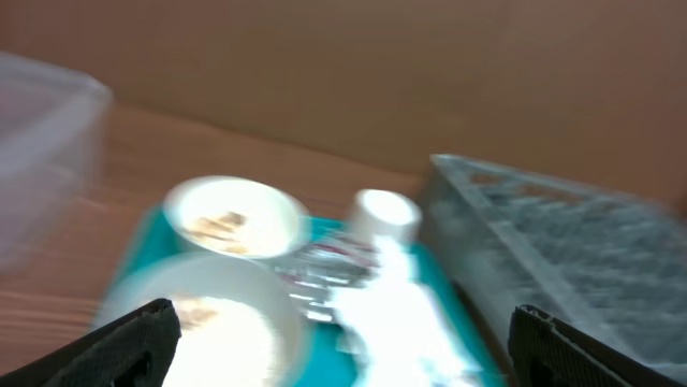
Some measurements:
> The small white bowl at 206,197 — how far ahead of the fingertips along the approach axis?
24.4 cm.
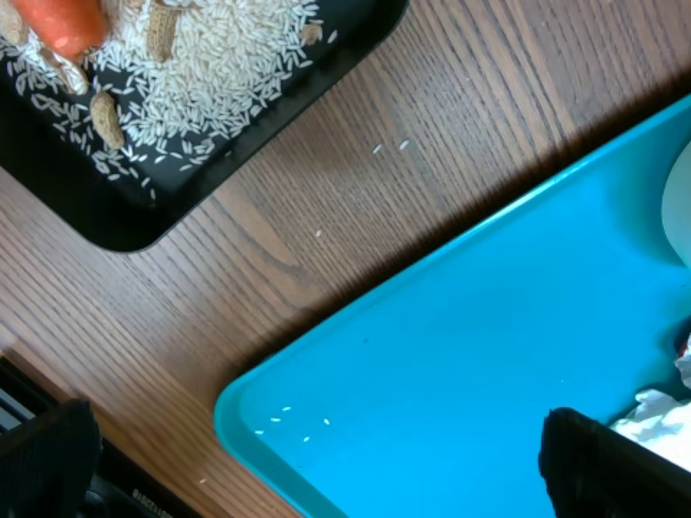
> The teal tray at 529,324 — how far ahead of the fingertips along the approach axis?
16.8 cm.
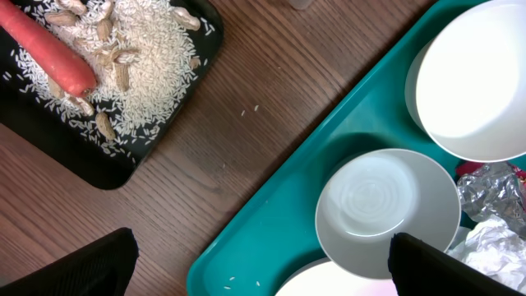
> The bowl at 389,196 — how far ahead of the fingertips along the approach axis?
14.5 cm.
